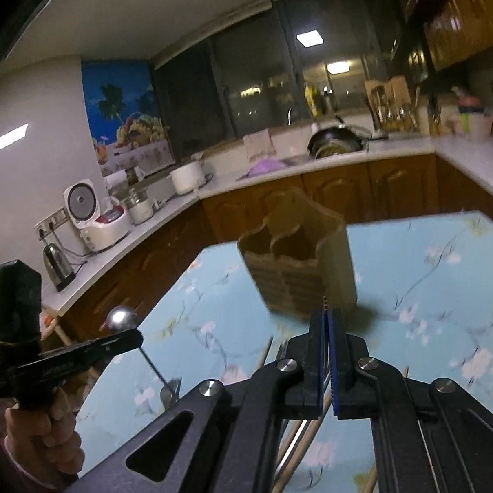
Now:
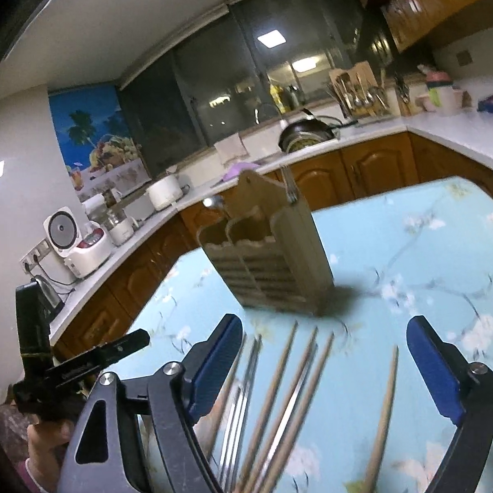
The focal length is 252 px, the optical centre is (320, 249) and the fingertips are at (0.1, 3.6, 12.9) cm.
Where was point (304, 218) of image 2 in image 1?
[343, 244]
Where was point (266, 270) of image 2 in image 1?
[302, 286]
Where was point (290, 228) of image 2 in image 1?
[331, 253]
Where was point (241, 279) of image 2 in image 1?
[274, 288]
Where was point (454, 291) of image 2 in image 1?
[461, 325]
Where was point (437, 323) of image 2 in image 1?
[443, 351]
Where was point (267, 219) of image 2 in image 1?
[308, 241]
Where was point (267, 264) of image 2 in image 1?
[304, 281]
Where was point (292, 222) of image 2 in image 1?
[333, 248]
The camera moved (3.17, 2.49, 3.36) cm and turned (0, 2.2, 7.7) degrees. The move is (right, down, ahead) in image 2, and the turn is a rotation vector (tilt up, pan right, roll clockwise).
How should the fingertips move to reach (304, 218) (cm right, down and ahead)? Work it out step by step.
Match in image 1: (343, 244)
Lens distortion: small
Without the rotation = (343, 244) rotated by (0, -2.2, -7.7) degrees = (332, 242)
Parallax in x = 332 − 304 = 28 px
Pixels from centre = 332 − 320 = 12 px
Depth = (focal length × move right − pixels from centre × move ahead) ÷ parallax = (252 × 3.17 − 12 × 3.36) ÷ 28 = (798.84 − 40.32) ÷ 28 = 758.52 ÷ 28 = 27.1 cm
Right of the camera = (x − centre x) × depth ÷ focal length = (304 − 320) × 27.1 ÷ 252 = -1.7 cm
Down from the camera = (y − centre y) × depth ÷ focal length = (218 − 249) × 27.1 ÷ 252 = -3.3 cm
From the fingertips = (right, down, depth) − fingertips = (-1.7, -3.3, 27.1) − (0.1, 3.6, 12.9) = (-1.8, -6.9, 14.2) cm
Would the fingertips close on that exact spot? no
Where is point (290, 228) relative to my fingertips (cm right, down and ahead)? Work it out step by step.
Match in image 1: (331, 253)
Lens distortion: small
Without the rotation = (331, 253) rotated by (0, -2.2, -7.7) degrees = (322, 252)
Parallax in x = 322 − 290 = 32 px
Pixels from centre = 322 − 320 = 2 px
Depth = (focal length × move right − pixels from centre × move ahead) ÷ parallax = (252 × 3.17 − 2 × 3.36) ÷ 32 = (798.84 − 6.72) ÷ 32 = 792.12 ÷ 32 = 24.8 cm
Right of the camera = (x − centre x) × depth ÷ focal length = (290 − 320) × 24.8 ÷ 252 = -3.0 cm
Down from the camera = (y − centre y) × depth ÷ focal length = (228 − 249) × 24.8 ÷ 252 = -2.1 cm
From the fingertips = (right, down, depth) − fingertips = (-3.0, -2.1, 24.8) − (0.1, 3.6, 12.9) = (-3.1, -5.7, 11.9) cm
Would the fingertips close on that exact spot? no
